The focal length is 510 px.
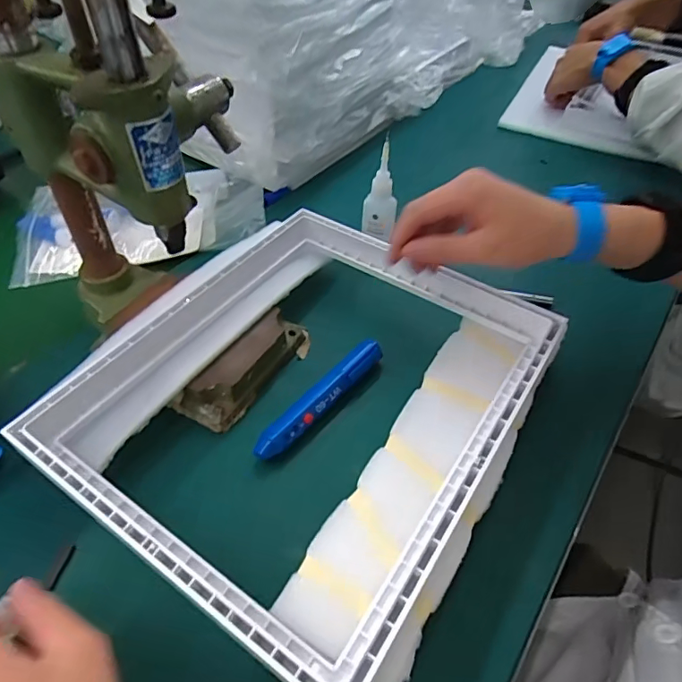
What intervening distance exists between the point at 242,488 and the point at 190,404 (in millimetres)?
83

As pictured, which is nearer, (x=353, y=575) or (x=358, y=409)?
(x=353, y=575)

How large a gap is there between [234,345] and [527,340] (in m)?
0.247

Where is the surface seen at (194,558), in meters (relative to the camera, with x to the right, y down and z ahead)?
(-0.086, 0.128, 0.300)

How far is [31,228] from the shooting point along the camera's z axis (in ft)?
1.827

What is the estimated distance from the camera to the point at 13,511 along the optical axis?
14.50 inches

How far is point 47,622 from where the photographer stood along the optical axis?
0.797ft

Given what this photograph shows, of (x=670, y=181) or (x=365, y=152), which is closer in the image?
(x=670, y=181)

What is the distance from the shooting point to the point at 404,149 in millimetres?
732

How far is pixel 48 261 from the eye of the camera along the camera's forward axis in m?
0.546

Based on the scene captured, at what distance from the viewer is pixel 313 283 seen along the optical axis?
503mm

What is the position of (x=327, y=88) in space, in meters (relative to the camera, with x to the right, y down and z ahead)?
(-0.016, -0.286, 0.576)

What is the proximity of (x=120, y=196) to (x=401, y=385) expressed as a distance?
0.902 ft

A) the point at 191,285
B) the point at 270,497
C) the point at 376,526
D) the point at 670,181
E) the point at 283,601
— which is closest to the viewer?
the point at 283,601

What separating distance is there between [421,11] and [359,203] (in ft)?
1.212

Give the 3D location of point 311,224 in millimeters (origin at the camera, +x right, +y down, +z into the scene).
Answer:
(-29, -114, 499)

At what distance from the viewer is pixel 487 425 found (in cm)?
37.0

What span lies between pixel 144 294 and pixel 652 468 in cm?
107.2

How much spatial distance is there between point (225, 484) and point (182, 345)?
118 mm

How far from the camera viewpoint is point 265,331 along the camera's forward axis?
17.33 inches

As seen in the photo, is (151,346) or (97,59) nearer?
(97,59)

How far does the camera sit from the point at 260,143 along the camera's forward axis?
1.885ft

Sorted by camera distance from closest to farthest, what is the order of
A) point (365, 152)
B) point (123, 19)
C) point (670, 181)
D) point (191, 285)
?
point (123, 19) → point (191, 285) → point (670, 181) → point (365, 152)
